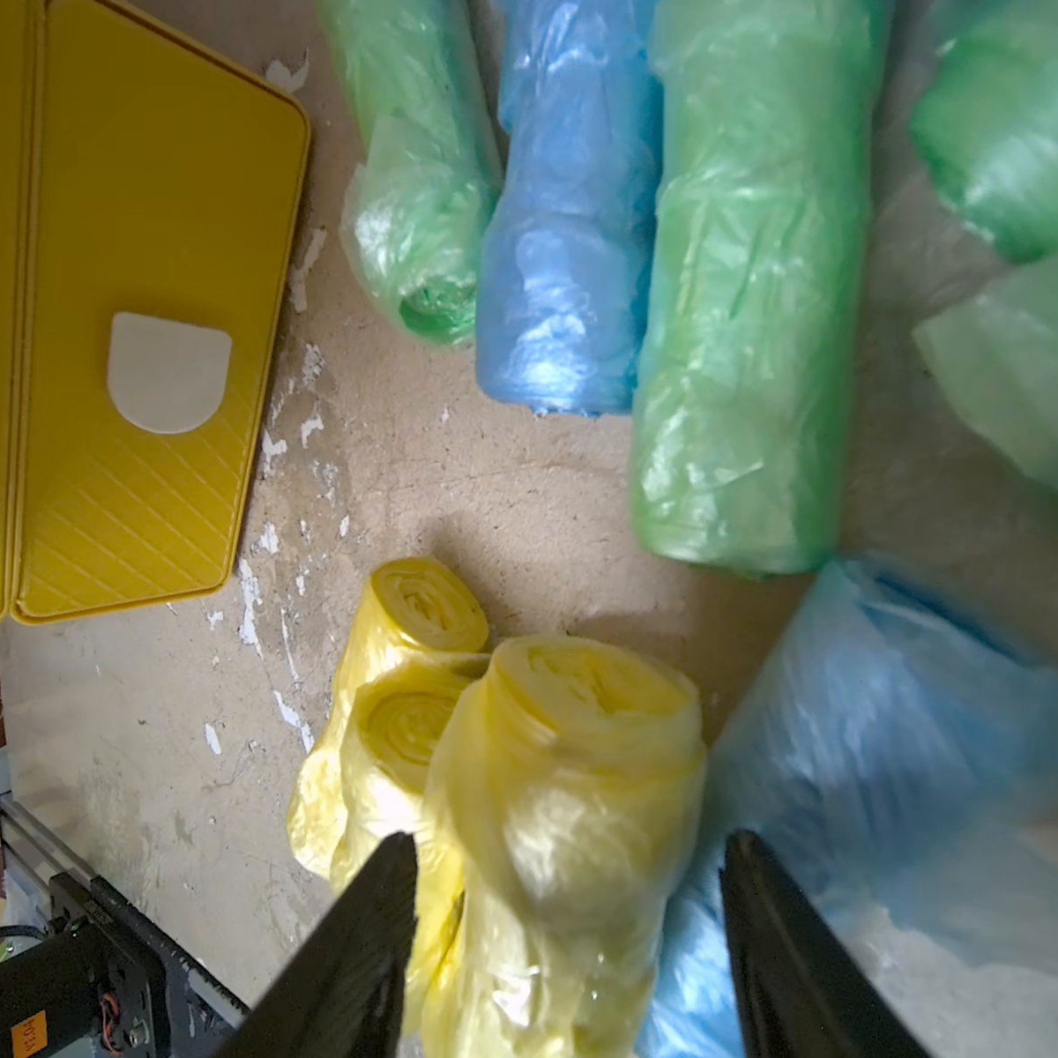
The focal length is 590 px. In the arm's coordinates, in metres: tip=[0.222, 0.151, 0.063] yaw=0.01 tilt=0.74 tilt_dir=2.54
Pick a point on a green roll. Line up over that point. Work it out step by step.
Green roll: pixel (765, 68)
Spot straight below the gripper: (568, 865)
Offset right in the image ≈ 0.022 m
Offset up in the image ≈ 0.116 m
Image right, in the arm's axes = (cos(yaw), sin(yaw)) = (cos(0.01), sin(0.01)) = (1.000, 0.010)
Image up, in the arm's axes = (-sin(yaw), cos(yaw)) = (-0.010, 1.000)
Move = offset right × image right + offset up × image up = 0.022 × (1.000, 0.010) + 0.116 × (-0.010, 1.000) = (0.021, 0.116) m
Goal = tip + move = (0.222, 0.151) + (0.021, 0.116) = (0.243, 0.267) m
Distance to move = √(0.021² + 0.116²) = 0.118 m
Lined up to begin with (within 0.02 m)? 0.118 ≥ 0.02, so no
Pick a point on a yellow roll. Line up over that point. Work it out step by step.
Yellow roll: pixel (419, 611)
Spot straight below the gripper: (568, 865)
Offset right in the image ≈ -0.077 m
Offset up in the image ≈ 0.024 m
Image right, in the arm's axes = (cos(yaw), sin(yaw)) = (cos(0.01), sin(0.01)) = (1.000, 0.010)
Image up, in the arm's axes = (-sin(yaw), cos(yaw)) = (-0.010, 1.000)
Move = offset right × image right + offset up × image up = -0.077 × (1.000, 0.010) + 0.024 × (-0.010, 1.000) = (-0.077, 0.023) m
Goal = tip + move = (0.222, 0.151) + (-0.077, 0.023) = (0.145, 0.174) m
Distance to move = √((-0.077)² + 0.023²) = 0.080 m
Lined up to begin with (within 0.02 m)? 0.080 ≥ 0.02, so no
